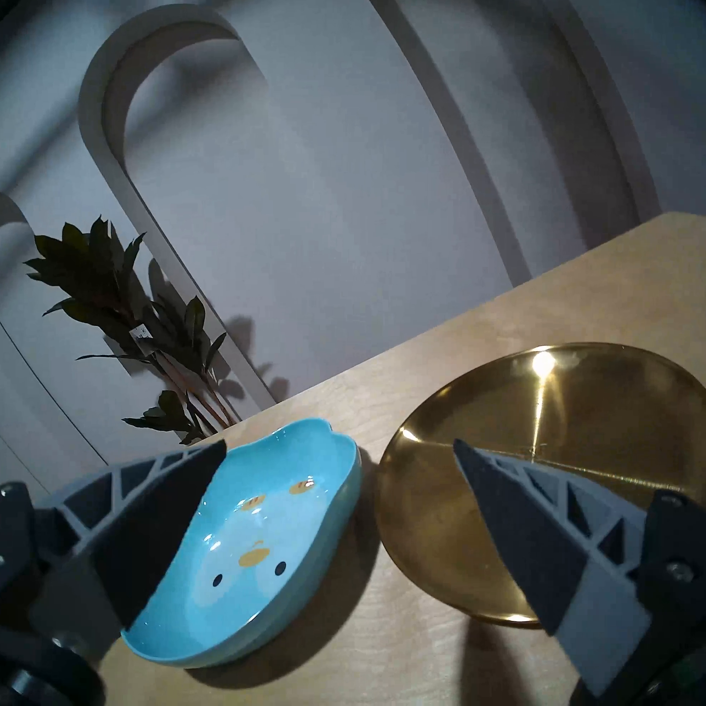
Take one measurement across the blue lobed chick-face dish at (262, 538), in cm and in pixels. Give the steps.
Physical span ≈ 20.6 cm
Opposite edges: (186, 667), (328, 424)
Apparent span = √((328 - 186)² + (667 - 424)²) = 281 px
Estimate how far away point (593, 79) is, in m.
1.19
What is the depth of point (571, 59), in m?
1.22
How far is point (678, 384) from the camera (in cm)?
18.3
